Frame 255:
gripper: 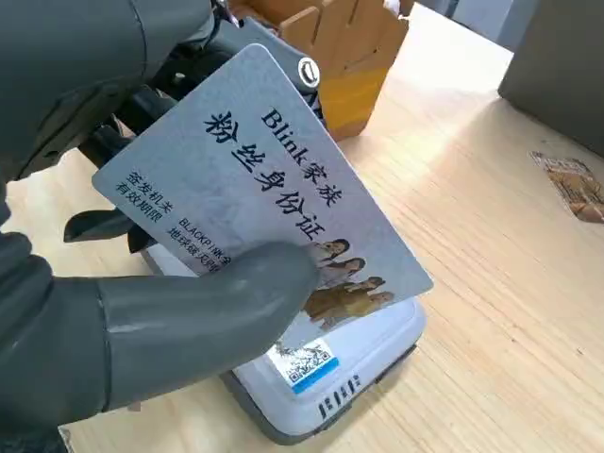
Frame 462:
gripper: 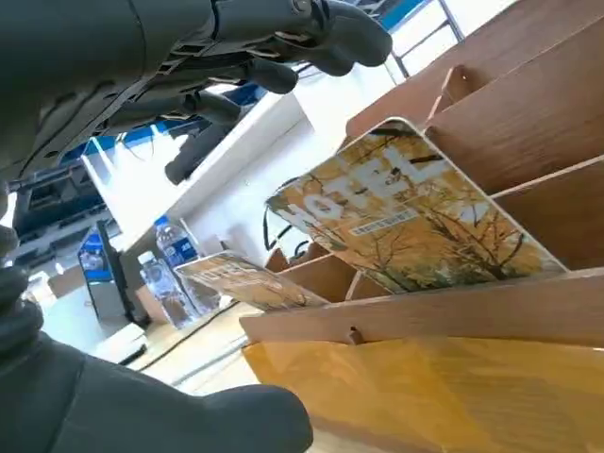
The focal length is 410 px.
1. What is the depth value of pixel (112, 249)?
It's 1179 millimetres away.
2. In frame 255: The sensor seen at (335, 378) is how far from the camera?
I'd estimate 166 millimetres.
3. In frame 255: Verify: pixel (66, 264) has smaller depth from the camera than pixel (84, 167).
Yes.
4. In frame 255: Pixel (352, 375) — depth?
Looks like 168 millimetres.
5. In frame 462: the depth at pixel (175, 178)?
Around 729 millimetres.
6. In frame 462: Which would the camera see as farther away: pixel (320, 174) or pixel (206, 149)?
It would be pixel (206, 149).
